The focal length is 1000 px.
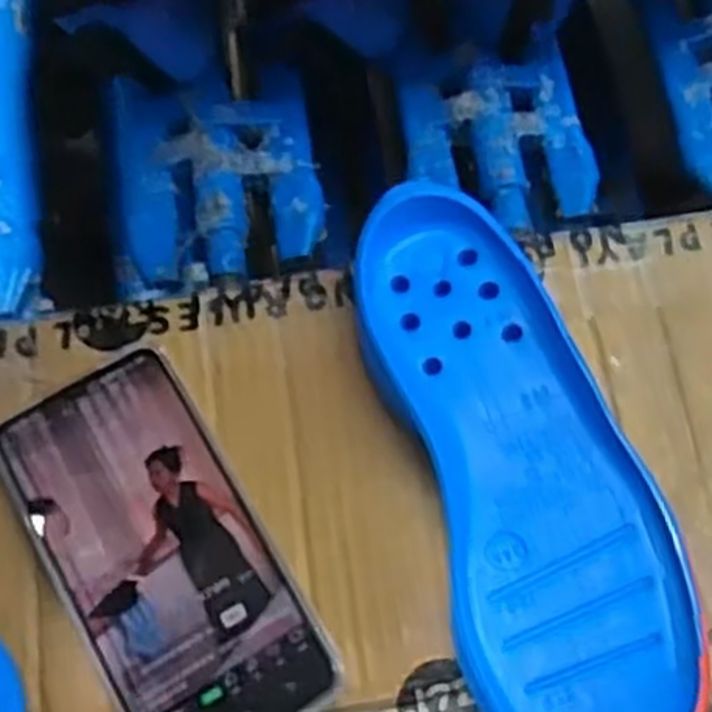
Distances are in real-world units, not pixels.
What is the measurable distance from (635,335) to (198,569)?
8.00 inches

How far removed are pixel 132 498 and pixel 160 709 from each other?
0.262 ft

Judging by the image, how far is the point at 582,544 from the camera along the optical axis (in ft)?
1.24

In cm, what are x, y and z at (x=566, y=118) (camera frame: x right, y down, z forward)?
(11.0, -12.3, 51.0)

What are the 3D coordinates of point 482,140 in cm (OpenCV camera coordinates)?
(6.5, -10.9, 50.2)

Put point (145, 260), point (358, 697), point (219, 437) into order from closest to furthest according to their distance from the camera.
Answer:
point (358, 697) < point (219, 437) < point (145, 260)

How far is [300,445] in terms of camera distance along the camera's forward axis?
16.54 inches

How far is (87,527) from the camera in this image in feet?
1.32

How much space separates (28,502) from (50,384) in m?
0.05

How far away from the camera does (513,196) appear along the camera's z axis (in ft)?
1.60

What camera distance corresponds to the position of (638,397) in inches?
16.26

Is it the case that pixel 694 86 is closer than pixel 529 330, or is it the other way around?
pixel 529 330

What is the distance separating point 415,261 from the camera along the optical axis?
0.41m

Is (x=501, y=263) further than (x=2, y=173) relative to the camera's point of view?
No

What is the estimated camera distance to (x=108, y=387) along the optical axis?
42.5 cm

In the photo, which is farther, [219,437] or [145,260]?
[145,260]

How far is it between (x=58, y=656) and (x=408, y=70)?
325 millimetres

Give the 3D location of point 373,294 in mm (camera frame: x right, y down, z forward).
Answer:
(8, -25, 404)

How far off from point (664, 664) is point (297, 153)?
30.5 cm

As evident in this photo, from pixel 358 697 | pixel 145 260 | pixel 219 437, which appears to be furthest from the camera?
pixel 145 260

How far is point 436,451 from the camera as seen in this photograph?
0.38 m

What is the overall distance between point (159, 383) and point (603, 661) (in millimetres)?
208

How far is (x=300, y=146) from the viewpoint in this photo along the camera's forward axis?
52.0cm
